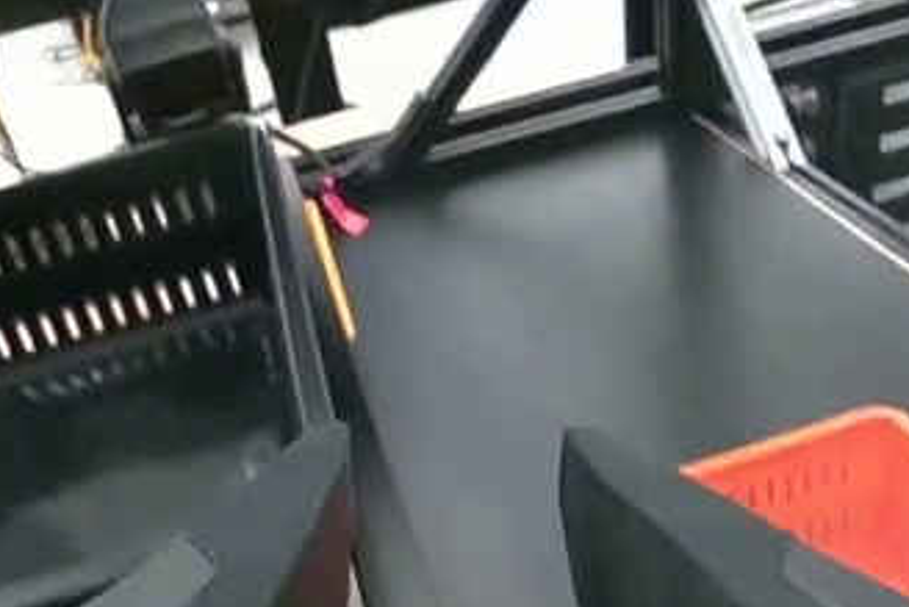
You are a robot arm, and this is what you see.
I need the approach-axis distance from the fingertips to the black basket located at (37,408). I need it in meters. 0.135
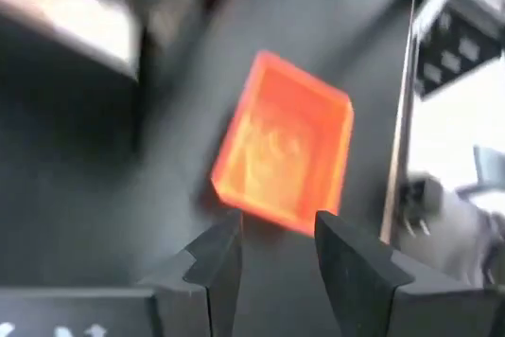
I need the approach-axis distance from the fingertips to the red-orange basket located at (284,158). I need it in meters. 0.237
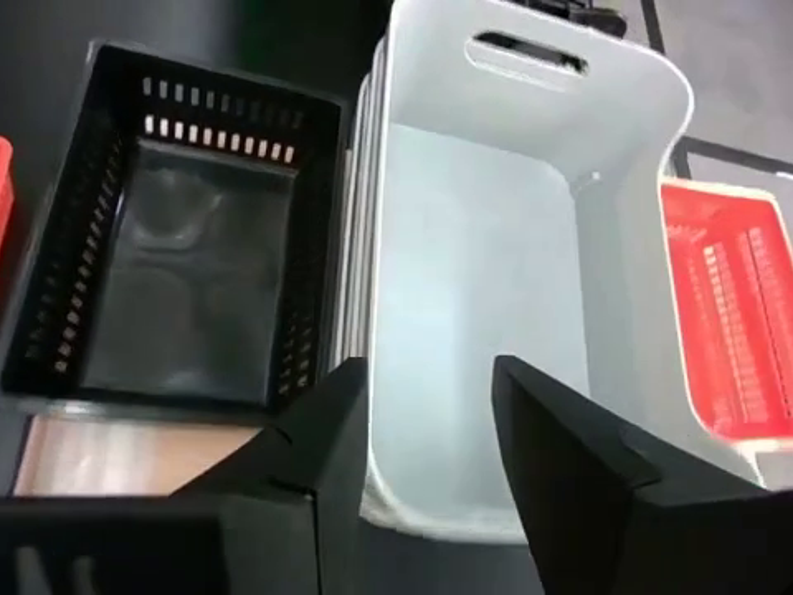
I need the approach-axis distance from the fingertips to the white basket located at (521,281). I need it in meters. 0.177
